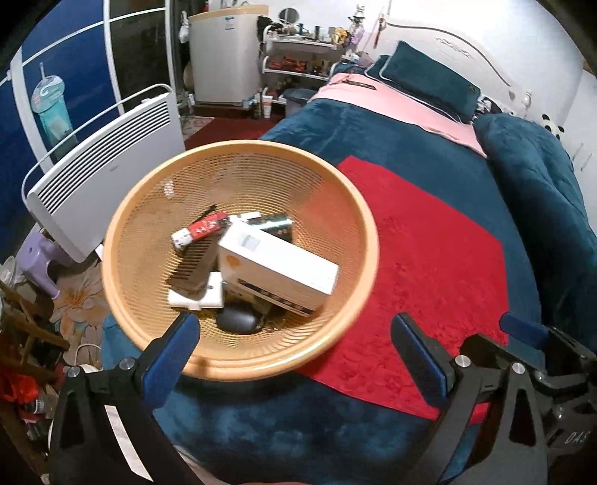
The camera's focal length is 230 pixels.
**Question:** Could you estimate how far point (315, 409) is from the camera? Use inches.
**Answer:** 7.8 in

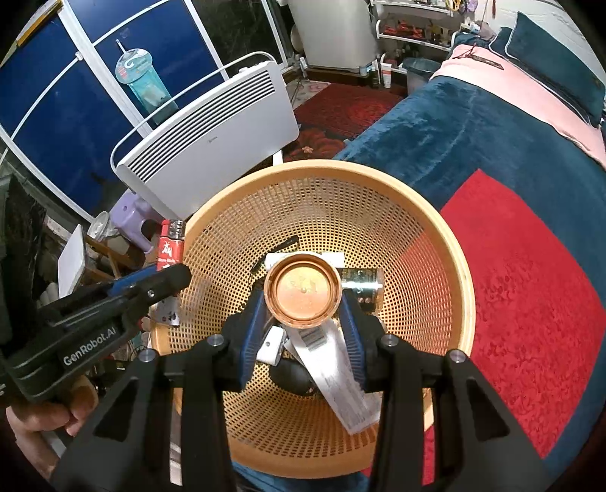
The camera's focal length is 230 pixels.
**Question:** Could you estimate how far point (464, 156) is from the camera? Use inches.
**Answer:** 12.1 in

